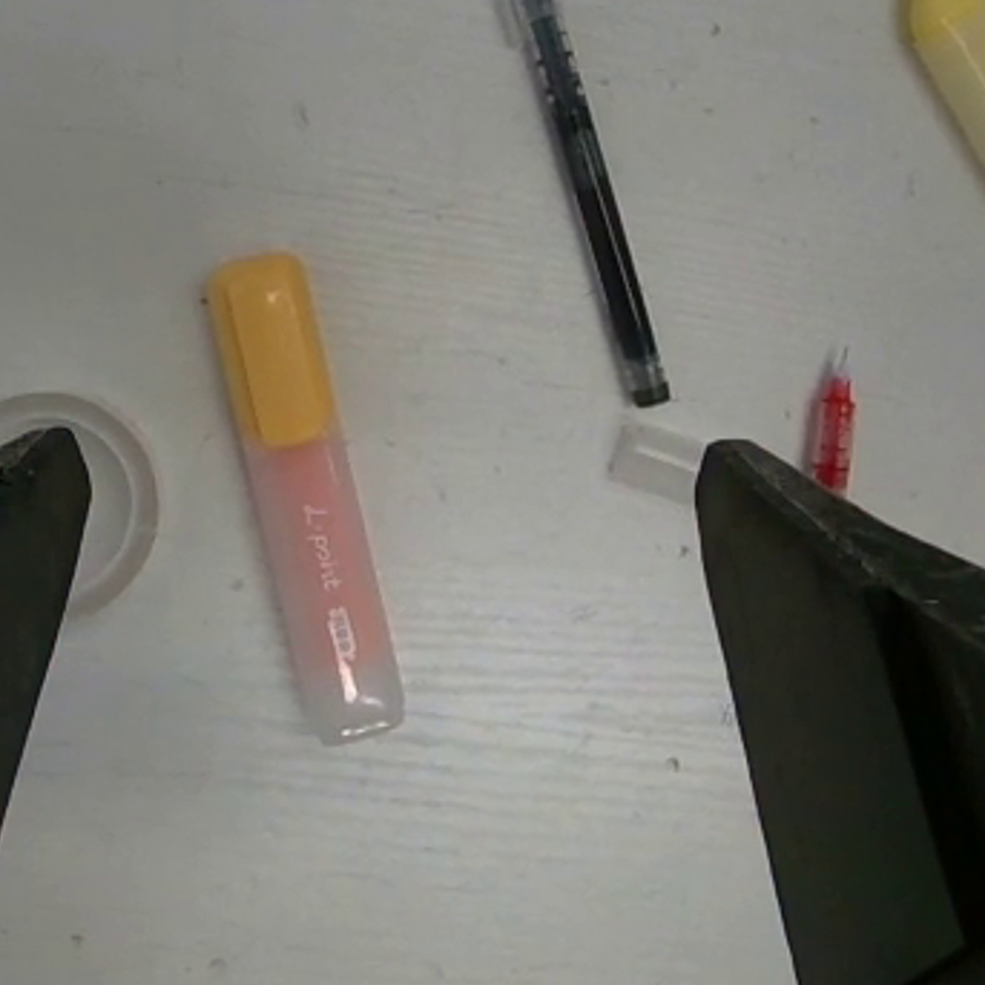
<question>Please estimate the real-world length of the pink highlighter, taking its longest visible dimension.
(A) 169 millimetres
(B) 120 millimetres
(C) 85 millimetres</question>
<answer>B</answer>
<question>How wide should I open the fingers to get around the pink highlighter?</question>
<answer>25 millimetres.</answer>
